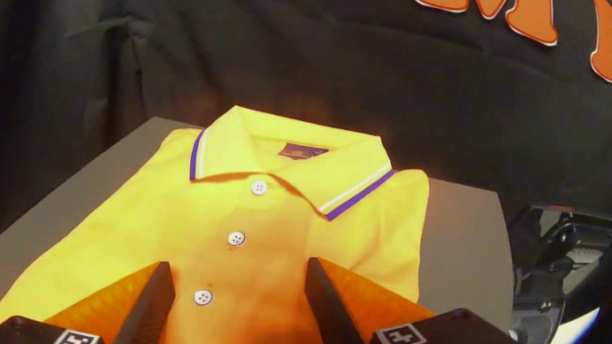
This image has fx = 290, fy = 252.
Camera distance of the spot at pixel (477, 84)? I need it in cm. around 57.5 cm
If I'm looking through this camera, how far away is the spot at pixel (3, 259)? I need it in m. around 0.112 m
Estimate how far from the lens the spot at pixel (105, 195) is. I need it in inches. around 7.6 in
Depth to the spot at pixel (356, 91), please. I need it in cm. around 69.5 cm
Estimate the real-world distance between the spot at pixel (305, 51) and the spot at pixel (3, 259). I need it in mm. around 723 mm
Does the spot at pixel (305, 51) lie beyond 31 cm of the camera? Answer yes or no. yes
